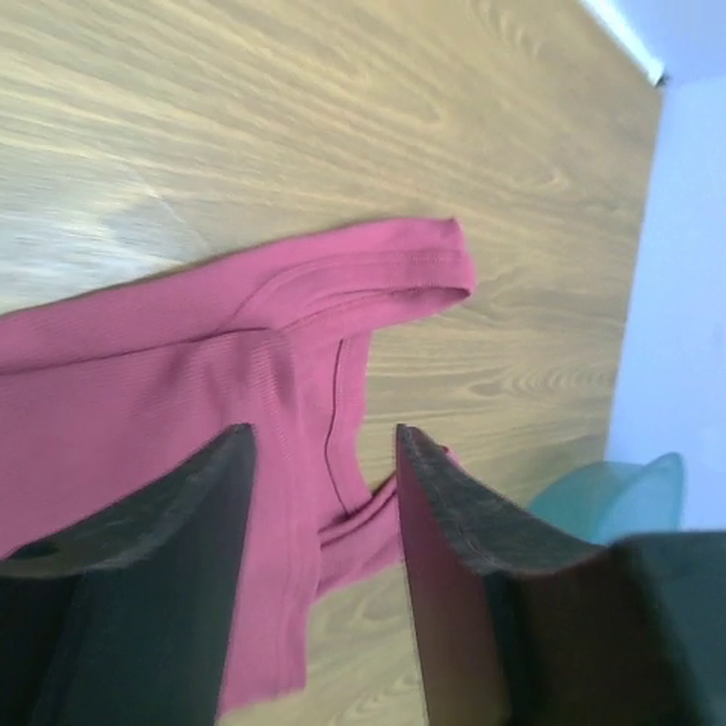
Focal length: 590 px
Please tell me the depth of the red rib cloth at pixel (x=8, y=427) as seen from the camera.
about 20.6 centimeters
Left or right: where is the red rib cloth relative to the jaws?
left
